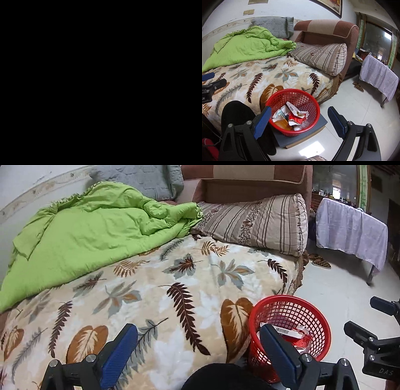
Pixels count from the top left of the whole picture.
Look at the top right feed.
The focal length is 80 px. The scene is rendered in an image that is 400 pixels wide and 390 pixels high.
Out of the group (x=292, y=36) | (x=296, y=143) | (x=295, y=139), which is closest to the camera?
(x=295, y=139)

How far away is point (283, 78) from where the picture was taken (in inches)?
17.11

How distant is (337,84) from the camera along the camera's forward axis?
1.982ft

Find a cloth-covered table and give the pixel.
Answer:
(377,74)

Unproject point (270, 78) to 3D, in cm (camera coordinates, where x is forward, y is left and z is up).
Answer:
(41.4, 16.7, 3.9)

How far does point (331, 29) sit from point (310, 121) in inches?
30.52

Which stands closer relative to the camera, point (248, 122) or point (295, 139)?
point (248, 122)

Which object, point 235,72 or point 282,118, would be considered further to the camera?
point 235,72

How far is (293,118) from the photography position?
28.6 cm

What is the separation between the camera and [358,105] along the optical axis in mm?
913

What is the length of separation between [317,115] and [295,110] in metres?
0.094

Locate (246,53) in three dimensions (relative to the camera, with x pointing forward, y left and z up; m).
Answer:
(0.625, 0.579, 0.346)

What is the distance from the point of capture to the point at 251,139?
4.4cm

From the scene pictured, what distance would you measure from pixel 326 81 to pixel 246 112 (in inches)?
19.66

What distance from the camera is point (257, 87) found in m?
0.340

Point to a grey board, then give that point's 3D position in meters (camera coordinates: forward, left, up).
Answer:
[321,125], at (0.403, -0.129, -0.241)

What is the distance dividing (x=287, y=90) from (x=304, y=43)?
2.899 feet

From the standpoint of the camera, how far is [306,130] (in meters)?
0.207

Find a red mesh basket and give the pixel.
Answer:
(311,99)

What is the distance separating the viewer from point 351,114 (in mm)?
781
